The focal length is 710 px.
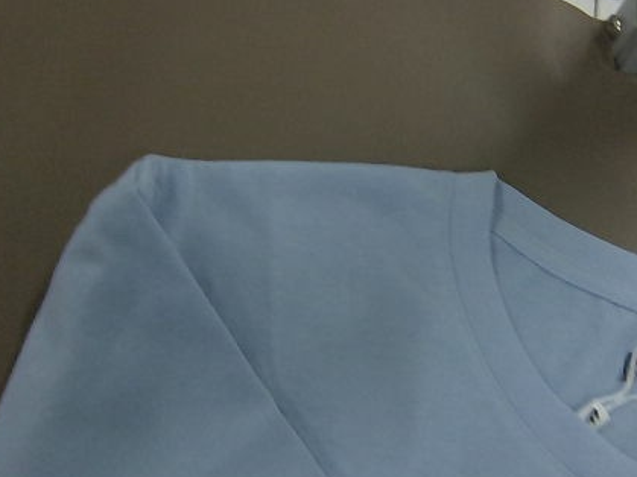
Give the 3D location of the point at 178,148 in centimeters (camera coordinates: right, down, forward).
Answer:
(-5.3, -3.4, 27.1)

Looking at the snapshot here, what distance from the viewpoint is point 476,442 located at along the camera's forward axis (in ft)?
0.78

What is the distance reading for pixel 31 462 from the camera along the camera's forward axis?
21.9 centimetres

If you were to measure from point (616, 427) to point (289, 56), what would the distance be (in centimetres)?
19.2

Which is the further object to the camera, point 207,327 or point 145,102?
point 145,102

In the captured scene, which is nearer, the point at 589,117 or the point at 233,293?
the point at 233,293

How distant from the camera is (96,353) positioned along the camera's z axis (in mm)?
235

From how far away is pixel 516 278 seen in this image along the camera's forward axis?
26.7 cm

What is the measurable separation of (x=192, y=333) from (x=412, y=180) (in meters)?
0.10

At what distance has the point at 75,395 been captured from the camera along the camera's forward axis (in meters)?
0.23

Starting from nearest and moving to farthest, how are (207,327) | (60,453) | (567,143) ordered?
1. (60,453)
2. (207,327)
3. (567,143)

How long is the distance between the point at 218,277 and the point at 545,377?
123 mm

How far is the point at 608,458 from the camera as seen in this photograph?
0.24 m

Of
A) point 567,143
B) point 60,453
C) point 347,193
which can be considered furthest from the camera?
point 567,143

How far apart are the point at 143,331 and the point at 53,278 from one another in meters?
0.04

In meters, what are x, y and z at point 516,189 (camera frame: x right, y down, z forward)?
(0.081, -0.020, 0.284)

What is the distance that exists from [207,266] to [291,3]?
0.419ft

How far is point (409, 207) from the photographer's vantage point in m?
0.27

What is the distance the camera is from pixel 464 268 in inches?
10.46

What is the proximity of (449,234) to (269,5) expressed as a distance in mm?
127

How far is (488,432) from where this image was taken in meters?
0.24

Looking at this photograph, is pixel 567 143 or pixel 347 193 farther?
pixel 567 143

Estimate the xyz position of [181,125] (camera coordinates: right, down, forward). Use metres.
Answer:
(-0.052, -0.044, 0.275)
